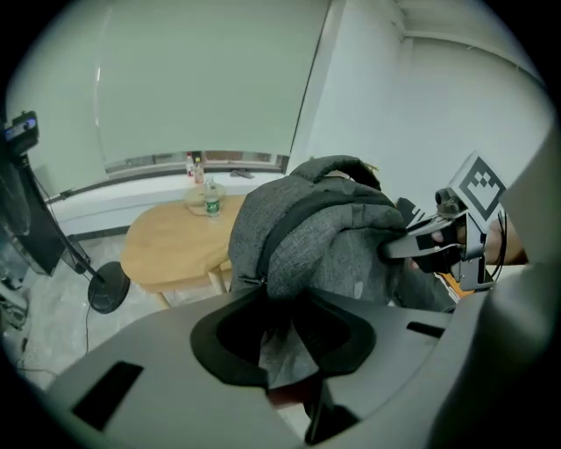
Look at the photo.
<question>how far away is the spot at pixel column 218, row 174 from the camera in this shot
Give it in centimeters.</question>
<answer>129.7 cm</answer>
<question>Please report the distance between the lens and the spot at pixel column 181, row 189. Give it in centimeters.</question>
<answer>97.4 cm</answer>
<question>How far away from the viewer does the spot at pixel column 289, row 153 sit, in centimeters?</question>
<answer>141.6 cm</answer>
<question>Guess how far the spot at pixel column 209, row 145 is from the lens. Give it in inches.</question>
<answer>42.7 in</answer>
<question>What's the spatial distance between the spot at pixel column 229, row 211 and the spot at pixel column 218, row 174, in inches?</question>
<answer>27.8 in</answer>
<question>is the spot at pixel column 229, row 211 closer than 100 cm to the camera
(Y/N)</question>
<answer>Y</answer>
